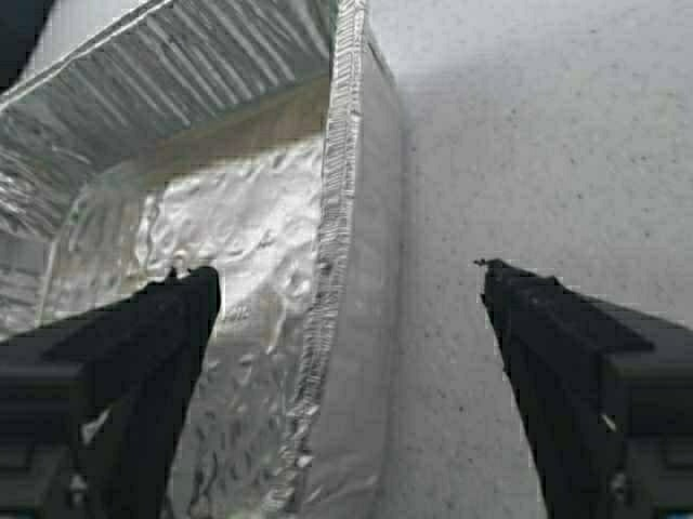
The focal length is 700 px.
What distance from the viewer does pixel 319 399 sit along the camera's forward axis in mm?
162

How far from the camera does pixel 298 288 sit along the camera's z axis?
9.54 inches

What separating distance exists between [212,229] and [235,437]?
88 mm

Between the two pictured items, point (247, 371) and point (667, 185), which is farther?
point (247, 371)

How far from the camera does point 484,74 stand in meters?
0.221

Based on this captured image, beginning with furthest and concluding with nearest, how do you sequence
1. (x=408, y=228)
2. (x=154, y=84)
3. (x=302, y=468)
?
(x=154, y=84) > (x=408, y=228) > (x=302, y=468)

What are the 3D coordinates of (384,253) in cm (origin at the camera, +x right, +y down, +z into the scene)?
(0.3, 0.3, 20.3)

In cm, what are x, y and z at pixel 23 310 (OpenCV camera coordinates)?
(-18.3, 3.6, 35.9)

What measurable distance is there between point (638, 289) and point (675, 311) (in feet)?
0.034

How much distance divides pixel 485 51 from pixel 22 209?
290 mm

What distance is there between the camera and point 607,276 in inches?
6.88

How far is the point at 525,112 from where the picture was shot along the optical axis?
0.207 meters

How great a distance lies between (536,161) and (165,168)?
0.188 m

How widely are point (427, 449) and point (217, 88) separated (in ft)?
0.604

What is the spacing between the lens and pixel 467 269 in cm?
20.1

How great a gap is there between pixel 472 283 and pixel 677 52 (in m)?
0.083

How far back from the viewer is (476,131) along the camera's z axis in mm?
215

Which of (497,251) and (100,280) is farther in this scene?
(100,280)

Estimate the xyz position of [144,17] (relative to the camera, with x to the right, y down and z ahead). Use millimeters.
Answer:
(-92, -89, 274)

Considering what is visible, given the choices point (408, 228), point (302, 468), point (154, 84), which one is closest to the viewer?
point (302, 468)

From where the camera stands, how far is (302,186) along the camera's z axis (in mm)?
258

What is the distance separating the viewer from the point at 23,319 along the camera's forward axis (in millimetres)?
358

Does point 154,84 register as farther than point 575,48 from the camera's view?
Yes
